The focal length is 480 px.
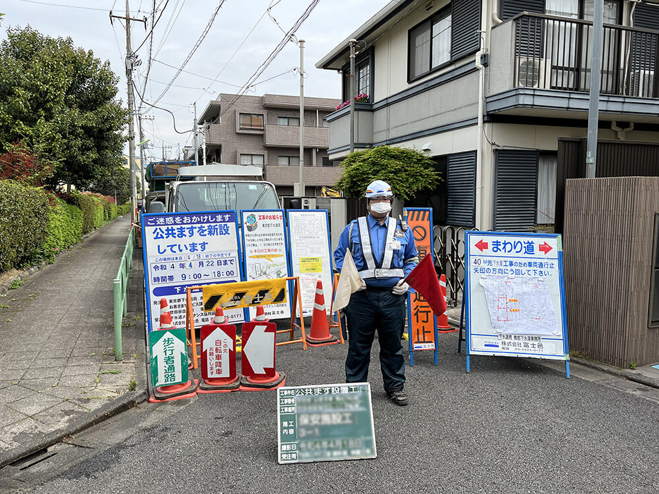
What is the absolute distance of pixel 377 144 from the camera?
45.9 ft

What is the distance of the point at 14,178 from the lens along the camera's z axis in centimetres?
1167

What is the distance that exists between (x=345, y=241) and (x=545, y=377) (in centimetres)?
269

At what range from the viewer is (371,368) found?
5.52 metres

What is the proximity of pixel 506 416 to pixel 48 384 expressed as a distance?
4405 millimetres

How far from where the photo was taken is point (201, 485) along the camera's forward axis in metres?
3.23

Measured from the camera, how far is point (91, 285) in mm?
10081

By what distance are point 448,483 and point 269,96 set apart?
3583 cm

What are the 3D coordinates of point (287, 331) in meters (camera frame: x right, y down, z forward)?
(-0.63, 1.27, 7.26)

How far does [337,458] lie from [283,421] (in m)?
0.47

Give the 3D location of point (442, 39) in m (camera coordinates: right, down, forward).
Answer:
(2.56, -4.71, 10.99)

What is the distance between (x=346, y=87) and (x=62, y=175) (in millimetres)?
10082

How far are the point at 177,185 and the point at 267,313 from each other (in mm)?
3716

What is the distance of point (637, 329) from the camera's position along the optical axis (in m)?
5.38

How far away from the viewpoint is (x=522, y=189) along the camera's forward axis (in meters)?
9.67

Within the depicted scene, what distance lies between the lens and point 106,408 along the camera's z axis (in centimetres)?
436

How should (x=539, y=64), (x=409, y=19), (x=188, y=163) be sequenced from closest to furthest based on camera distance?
(x=539, y=64)
(x=409, y=19)
(x=188, y=163)

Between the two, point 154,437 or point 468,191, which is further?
point 468,191

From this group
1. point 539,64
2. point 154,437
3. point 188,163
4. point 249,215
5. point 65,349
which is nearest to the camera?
point 154,437

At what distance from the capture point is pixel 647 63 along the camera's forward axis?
9.72 m

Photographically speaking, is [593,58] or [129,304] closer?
[593,58]

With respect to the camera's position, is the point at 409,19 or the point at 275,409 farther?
the point at 409,19

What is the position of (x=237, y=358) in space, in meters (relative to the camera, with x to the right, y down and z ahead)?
(-1.12, 1.36, 5.90)
